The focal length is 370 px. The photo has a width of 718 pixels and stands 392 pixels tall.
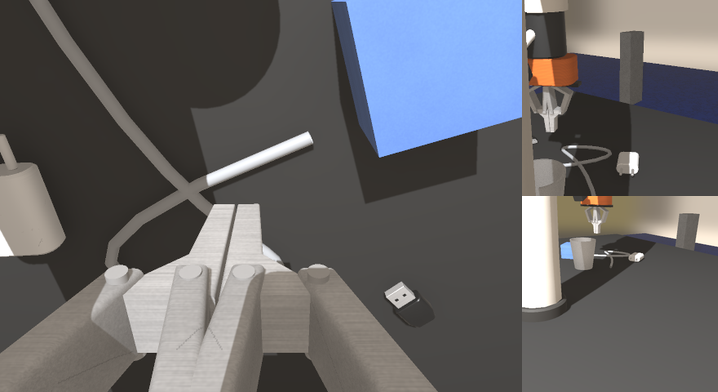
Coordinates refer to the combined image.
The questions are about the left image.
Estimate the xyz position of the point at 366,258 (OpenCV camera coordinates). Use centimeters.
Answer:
(5.9, 3.5, 20.7)

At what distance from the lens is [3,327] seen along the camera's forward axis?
0.25m

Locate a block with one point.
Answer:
(435, 66)

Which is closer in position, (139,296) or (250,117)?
(139,296)

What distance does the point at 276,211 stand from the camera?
196mm

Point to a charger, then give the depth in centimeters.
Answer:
(8, 204), 18.0 centimeters

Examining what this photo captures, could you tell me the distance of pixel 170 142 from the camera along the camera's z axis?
0.595 ft

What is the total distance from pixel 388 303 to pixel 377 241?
0.05 metres

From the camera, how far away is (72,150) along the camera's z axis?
0.611 feet

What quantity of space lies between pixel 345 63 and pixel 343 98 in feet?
0.05

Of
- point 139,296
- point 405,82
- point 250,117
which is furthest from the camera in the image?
point 250,117

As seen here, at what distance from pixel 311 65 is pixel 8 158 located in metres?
0.14

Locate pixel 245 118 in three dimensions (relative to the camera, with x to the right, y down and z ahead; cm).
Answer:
(-0.7, -3.6, 17.4)

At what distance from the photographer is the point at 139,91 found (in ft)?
0.56

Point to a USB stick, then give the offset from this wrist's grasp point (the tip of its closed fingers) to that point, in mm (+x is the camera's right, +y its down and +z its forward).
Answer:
[410,305], offset (92, 53, 97)

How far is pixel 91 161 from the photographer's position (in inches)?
7.42

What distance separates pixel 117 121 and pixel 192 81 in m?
0.04

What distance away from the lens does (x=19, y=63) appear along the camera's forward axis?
0.552 ft

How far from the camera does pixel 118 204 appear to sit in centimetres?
19.9

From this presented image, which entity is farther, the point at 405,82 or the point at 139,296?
the point at 405,82
